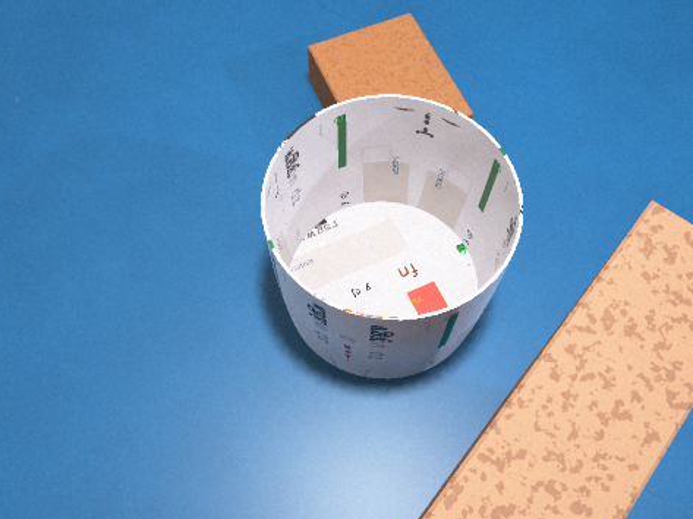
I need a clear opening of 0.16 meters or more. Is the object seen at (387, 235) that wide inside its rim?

no

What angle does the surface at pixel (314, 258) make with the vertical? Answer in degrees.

approx. 90°

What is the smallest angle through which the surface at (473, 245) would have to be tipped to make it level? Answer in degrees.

approx. 84°

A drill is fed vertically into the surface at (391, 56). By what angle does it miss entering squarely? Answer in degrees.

approx. 0°

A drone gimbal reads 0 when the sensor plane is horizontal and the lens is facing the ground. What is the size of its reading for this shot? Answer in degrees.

approx. 27°

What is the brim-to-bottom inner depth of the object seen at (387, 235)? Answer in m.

approx. 0.07 meters

